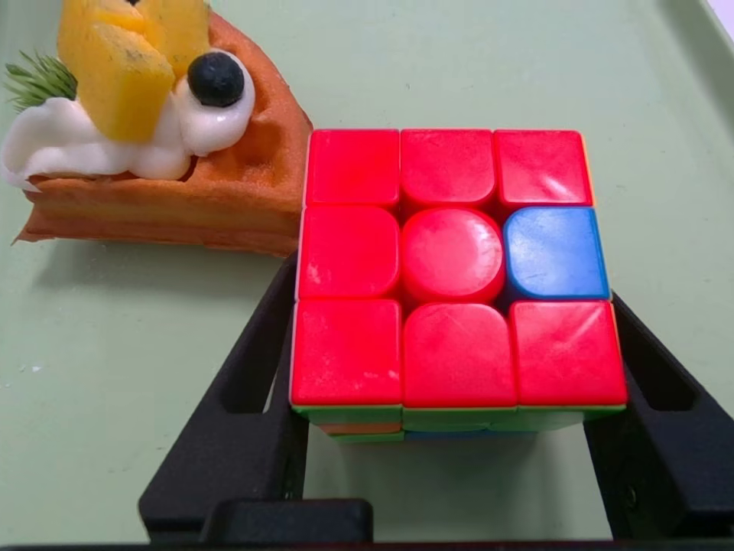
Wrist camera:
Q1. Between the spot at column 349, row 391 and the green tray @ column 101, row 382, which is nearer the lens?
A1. The spot at column 349, row 391 is closer to the camera.

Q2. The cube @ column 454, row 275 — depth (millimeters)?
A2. Roughly 91 mm from the viewpoint.

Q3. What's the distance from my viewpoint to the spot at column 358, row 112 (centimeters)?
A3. Maybe 18.0 cm.

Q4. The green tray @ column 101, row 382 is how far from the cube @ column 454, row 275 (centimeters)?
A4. I get 11.4 cm.

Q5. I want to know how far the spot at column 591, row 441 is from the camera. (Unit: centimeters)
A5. It's about 10.0 cm away.

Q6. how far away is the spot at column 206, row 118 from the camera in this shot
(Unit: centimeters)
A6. Looks like 12.4 cm.

